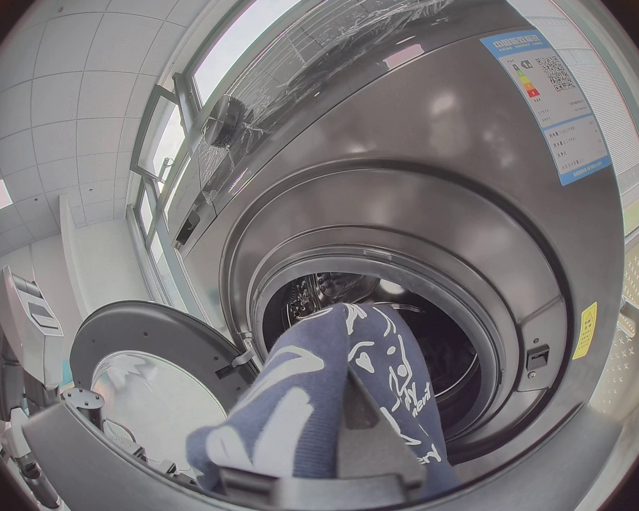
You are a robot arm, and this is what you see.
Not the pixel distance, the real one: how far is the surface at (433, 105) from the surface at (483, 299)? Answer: The vector from the surface at (433, 105) to the surface at (483, 299) has a length of 0.138 m.
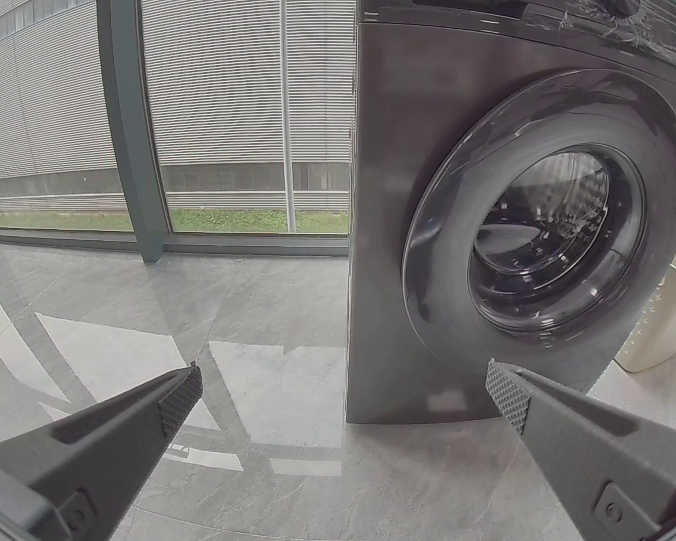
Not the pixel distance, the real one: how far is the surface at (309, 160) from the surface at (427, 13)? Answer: The vector from the surface at (309, 160) to the surface at (427, 13) has a length of 0.882 m.
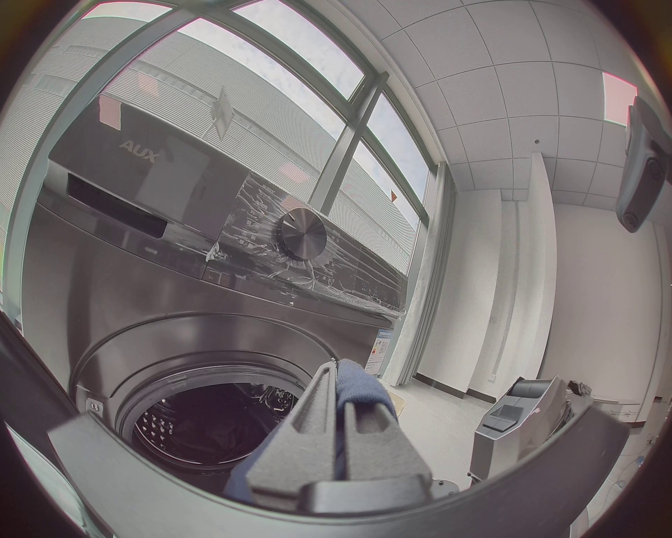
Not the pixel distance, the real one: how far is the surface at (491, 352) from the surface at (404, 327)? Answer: The vector from the surface at (491, 352) to the surface at (404, 327) has a length of 1.271 m.
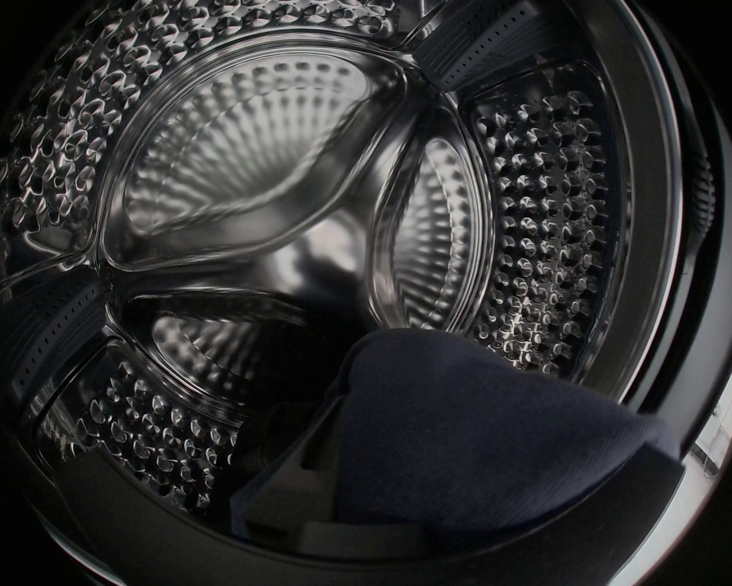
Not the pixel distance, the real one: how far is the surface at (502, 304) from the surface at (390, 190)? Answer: The vector from the surface at (502, 304) to the surface at (390, 190) has a length of 0.231 m.
